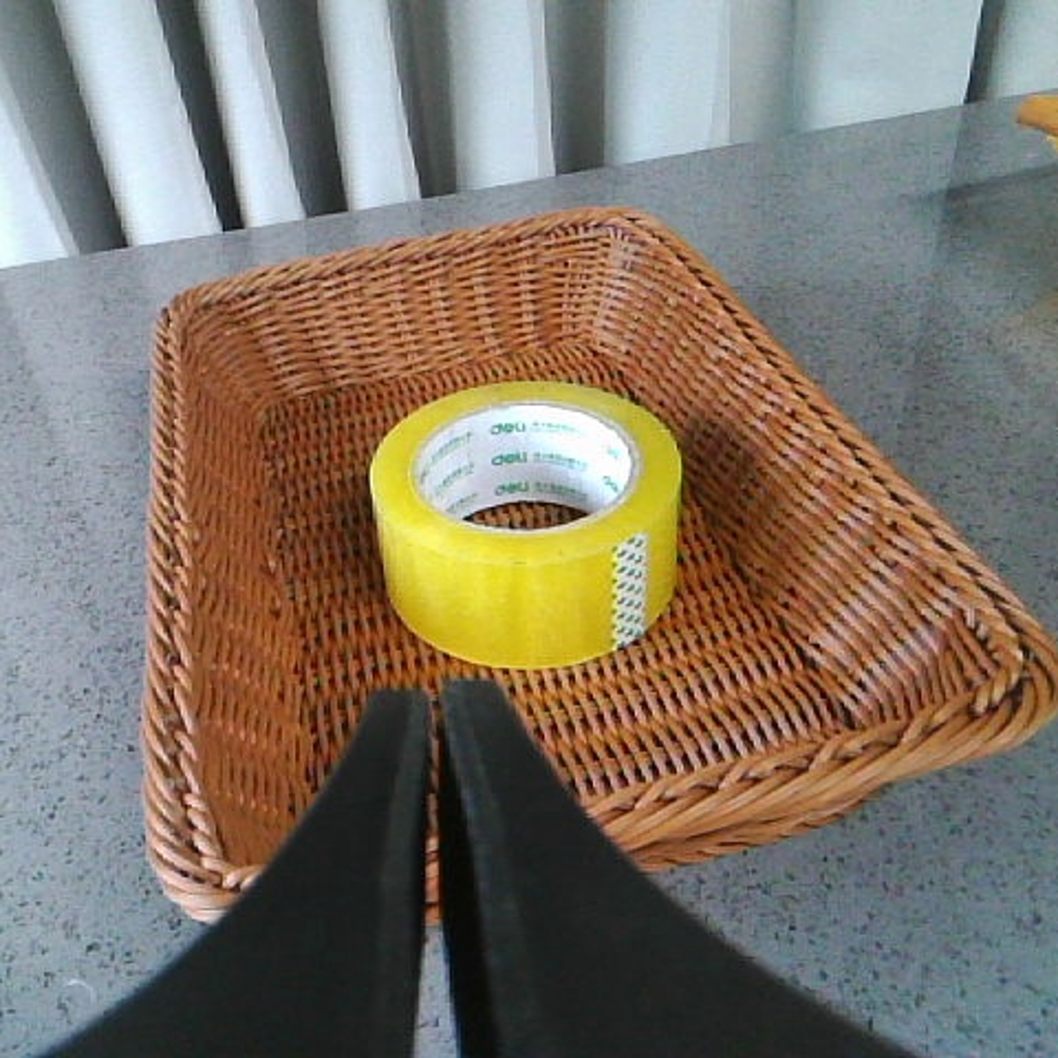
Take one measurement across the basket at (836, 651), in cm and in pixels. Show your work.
True size ≈ 24.2 cm
Edges: (150, 592), (927, 503)
Size in the image = √((927 - 150)² + (592 - 503)²) = 782 px
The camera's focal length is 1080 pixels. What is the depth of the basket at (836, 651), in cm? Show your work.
Depth = focal length · true size / size in the image = 1080 · 24.2 / 782 = 33.4 cm
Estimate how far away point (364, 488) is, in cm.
45.7
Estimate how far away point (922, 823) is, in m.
0.321
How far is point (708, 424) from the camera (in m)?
0.436
